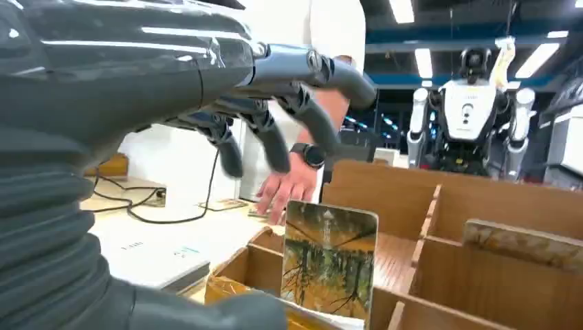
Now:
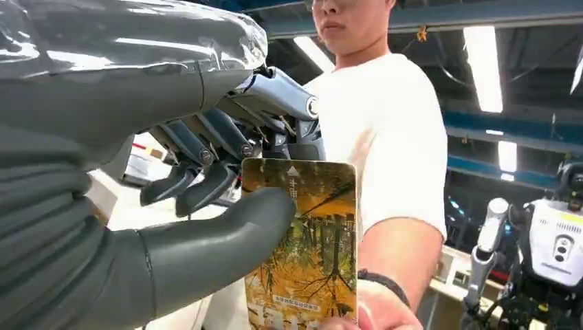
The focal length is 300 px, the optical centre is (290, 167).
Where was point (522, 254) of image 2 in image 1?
[441, 126]
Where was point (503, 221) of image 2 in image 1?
[426, 107]
